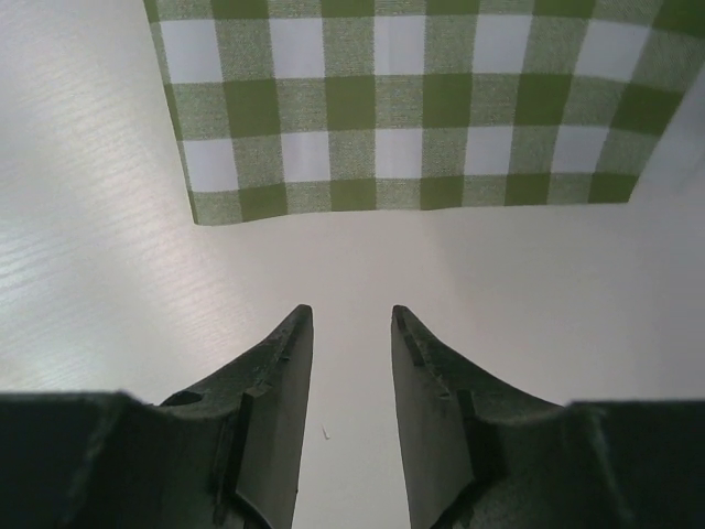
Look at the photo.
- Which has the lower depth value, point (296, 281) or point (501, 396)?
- Point (501, 396)
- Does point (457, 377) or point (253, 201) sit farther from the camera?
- Point (253, 201)
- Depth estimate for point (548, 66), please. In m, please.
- 0.212 m
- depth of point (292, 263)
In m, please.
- 0.241 m
